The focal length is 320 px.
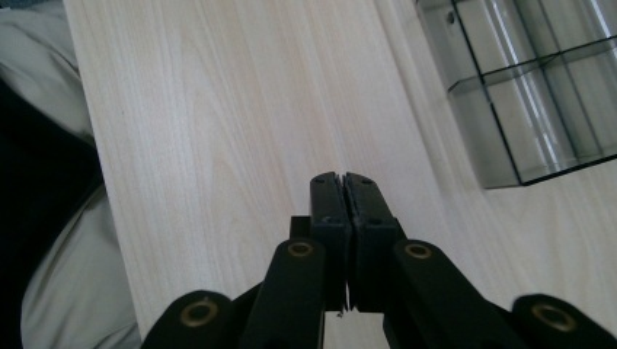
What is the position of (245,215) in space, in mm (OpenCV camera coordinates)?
(-37, 25, 189)

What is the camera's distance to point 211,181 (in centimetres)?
19.1

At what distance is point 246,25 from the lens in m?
0.20

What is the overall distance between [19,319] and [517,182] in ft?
1.22

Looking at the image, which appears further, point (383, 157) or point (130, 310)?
point (130, 310)

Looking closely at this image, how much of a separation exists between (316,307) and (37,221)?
30.2cm

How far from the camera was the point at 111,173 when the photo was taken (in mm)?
191

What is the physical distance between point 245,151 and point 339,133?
0.06 m

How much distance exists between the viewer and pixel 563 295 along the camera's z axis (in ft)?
0.61

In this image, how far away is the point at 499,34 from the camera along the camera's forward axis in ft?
0.66

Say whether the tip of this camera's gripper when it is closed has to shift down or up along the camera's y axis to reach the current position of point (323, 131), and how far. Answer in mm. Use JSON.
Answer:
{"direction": "up", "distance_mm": 33}

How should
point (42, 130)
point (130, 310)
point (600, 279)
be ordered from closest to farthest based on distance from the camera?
point (600, 279), point (130, 310), point (42, 130)

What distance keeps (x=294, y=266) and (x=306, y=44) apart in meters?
0.17

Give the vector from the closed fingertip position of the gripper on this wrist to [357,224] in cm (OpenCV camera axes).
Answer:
(0.3, 0.6, -3.4)

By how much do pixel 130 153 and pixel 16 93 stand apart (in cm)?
16.8

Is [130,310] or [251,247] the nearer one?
[251,247]

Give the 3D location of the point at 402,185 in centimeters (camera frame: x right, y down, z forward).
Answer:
(5.7, 0.7, 19.2)

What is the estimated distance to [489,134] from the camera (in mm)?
195

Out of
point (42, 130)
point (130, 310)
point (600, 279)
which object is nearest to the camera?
point (600, 279)

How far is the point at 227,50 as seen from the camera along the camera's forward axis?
0.658ft

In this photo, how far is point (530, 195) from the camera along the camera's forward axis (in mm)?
191

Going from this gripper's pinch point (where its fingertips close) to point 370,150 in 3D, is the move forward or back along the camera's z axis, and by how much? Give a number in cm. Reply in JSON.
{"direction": "forward", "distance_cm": 8.2}

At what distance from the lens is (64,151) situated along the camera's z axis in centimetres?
27.6

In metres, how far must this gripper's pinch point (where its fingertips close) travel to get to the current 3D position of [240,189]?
0.09

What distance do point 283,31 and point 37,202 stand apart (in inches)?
9.62

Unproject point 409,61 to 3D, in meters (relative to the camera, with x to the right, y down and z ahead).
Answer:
(0.065, -0.071, 0.200)

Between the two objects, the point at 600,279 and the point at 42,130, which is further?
the point at 42,130
